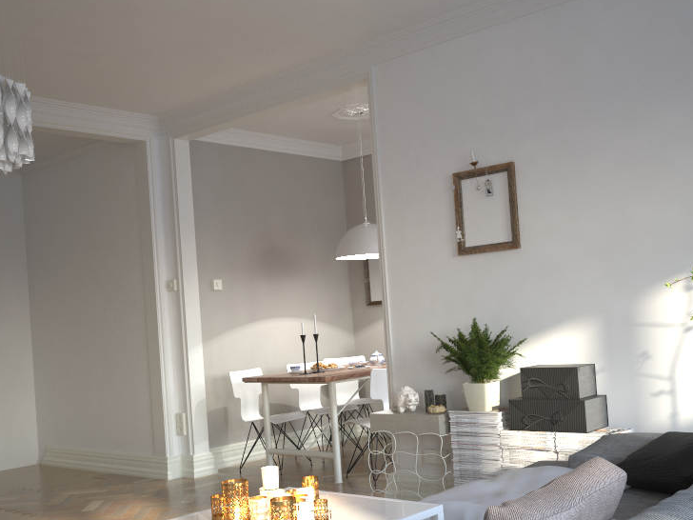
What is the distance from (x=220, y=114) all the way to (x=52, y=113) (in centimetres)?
116

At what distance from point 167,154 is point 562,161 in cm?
337

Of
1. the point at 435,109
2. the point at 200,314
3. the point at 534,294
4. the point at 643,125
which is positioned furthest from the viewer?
the point at 200,314

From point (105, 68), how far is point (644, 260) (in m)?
3.40

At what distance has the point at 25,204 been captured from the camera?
7.85 metres

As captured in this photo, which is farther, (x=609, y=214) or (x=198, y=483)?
(x=198, y=483)

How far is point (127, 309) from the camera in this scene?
6.77 metres

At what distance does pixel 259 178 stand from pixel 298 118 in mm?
757

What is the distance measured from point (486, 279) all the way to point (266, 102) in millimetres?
2144

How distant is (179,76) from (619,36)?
9.19ft

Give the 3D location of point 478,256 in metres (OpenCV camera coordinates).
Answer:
(0.74, -0.02, 4.73)

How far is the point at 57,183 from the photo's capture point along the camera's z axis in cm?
747

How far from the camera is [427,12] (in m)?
4.74

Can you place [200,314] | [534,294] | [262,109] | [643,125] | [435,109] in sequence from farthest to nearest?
1. [200,314]
2. [262,109]
3. [435,109]
4. [534,294]
5. [643,125]

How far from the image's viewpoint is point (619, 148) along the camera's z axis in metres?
4.20

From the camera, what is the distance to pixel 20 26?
14.9 ft

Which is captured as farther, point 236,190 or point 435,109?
point 236,190

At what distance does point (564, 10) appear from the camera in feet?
14.4

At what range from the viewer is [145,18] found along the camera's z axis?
4.54 meters

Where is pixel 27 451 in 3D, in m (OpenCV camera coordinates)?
(-2.92, 1.75, 7.63)

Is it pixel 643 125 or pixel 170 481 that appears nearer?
pixel 643 125

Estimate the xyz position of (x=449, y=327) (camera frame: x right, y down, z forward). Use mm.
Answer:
(595, 387, 4850)

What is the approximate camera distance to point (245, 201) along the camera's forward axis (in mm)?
7275
